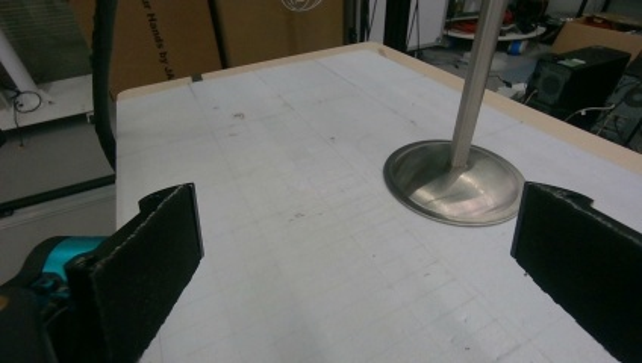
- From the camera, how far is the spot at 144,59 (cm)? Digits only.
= 146.6
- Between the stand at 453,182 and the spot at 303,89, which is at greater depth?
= spot at 303,89
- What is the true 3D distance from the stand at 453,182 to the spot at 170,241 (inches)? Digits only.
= 12.3
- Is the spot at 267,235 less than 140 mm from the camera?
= no
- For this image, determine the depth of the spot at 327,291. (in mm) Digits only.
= 252
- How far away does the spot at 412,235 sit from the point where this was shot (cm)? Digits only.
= 29.3
